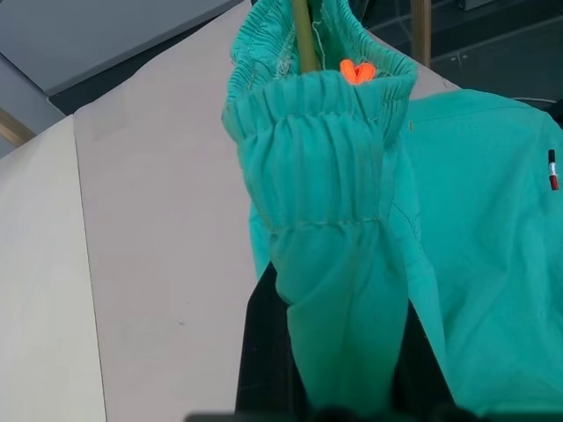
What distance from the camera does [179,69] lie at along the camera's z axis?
0.500m

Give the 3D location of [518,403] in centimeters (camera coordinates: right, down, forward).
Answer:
(12.0, 9.7, 17.2)

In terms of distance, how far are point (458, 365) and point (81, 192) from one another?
0.429 meters

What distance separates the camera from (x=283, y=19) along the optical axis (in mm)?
105

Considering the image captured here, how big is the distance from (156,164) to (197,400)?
25.9cm

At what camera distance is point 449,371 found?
0.611 feet

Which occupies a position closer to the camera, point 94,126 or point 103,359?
point 103,359

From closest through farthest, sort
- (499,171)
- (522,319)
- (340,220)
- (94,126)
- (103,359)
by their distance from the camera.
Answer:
(340,220) < (522,319) < (499,171) < (103,359) < (94,126)

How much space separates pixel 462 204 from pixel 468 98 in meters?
0.110

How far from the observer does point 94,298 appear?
330mm

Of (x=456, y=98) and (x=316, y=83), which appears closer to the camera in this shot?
(x=316, y=83)

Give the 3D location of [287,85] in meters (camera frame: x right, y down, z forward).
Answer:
(0.001, -0.022, 0.061)

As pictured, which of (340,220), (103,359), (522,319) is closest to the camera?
(340,220)

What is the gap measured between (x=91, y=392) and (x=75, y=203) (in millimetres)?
230

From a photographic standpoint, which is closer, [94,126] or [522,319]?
[522,319]

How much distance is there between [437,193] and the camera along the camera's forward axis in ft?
0.828

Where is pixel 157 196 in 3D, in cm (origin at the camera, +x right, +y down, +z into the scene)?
(-12.9, -1.5, 37.3)

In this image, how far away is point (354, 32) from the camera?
10.0 cm

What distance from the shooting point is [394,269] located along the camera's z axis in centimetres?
6.2

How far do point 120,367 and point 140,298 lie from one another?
2.28 inches

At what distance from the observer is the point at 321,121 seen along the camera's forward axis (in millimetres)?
62

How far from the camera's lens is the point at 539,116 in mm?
259

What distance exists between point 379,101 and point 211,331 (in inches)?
9.63
